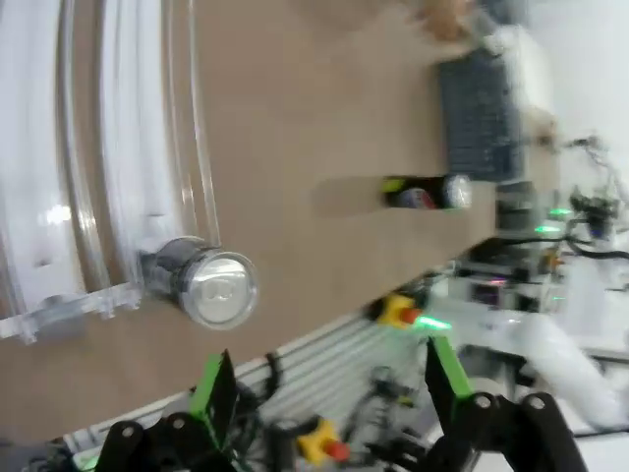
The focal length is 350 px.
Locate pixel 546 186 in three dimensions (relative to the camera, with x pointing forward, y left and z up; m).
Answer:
(2.360, -1.758, 0.531)

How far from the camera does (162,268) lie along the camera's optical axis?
0.822ft

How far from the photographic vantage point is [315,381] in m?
0.721

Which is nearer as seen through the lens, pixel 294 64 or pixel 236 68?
pixel 236 68

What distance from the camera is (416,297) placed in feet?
3.055

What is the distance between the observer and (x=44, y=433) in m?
0.255

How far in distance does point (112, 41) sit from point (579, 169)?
3.921 metres

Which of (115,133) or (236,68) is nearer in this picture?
(115,133)

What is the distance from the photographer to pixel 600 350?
9.876 feet

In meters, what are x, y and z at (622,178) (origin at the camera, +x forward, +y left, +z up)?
(2.739, -3.190, 0.805)

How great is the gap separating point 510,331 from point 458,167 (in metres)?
0.416

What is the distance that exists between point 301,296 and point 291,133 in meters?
0.221

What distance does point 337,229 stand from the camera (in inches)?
20.56

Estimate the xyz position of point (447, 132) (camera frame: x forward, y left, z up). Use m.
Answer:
(0.723, -0.279, 0.270)

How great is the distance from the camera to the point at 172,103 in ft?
1.081

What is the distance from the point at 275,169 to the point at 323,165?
86 millimetres

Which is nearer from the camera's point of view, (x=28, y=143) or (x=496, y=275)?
(x=28, y=143)

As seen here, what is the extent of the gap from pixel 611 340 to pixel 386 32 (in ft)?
13.410

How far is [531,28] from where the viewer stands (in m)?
3.042

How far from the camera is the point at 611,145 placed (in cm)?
275.6

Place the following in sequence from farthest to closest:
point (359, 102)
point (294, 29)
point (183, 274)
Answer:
point (359, 102) → point (294, 29) → point (183, 274)

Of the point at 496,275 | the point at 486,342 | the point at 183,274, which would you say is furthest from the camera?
the point at 496,275

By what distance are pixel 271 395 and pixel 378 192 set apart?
0.414 meters
